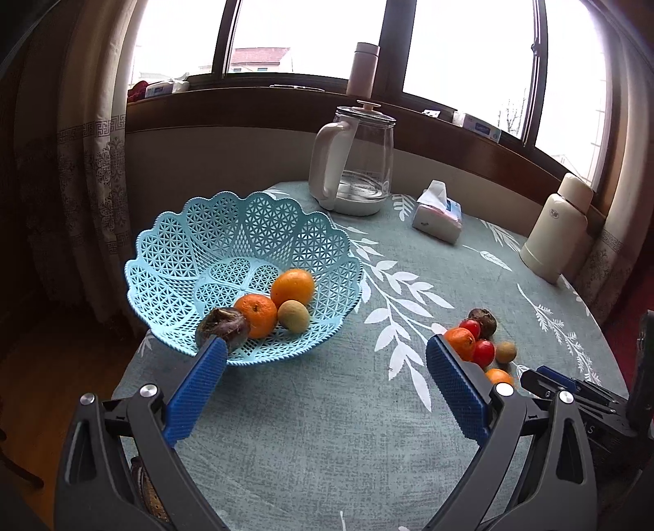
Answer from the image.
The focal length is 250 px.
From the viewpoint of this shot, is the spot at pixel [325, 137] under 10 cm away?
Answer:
Nope
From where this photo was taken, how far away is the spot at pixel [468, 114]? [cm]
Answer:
50.2 cm
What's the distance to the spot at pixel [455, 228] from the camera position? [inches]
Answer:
16.4 in
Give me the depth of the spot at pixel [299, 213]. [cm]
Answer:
29.3 cm
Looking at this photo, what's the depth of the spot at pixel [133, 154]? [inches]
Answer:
24.1 in
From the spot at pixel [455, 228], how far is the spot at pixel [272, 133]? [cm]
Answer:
50.2 cm
